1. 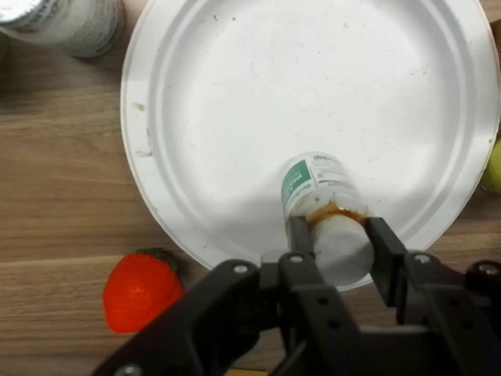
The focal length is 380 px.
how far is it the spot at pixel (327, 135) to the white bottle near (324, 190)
~6.8 cm
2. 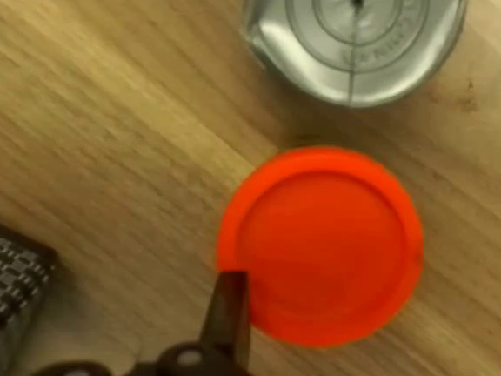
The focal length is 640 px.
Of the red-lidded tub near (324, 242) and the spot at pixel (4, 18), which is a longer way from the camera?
the spot at pixel (4, 18)
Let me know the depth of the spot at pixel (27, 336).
~22.7 cm
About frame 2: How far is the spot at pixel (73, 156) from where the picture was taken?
~20.9 cm
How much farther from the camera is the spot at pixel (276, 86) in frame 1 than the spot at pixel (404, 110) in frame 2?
3.1 cm
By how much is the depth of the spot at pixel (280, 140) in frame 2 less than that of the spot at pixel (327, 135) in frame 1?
3.3 cm
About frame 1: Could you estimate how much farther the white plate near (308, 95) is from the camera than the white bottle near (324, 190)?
~5.2 cm
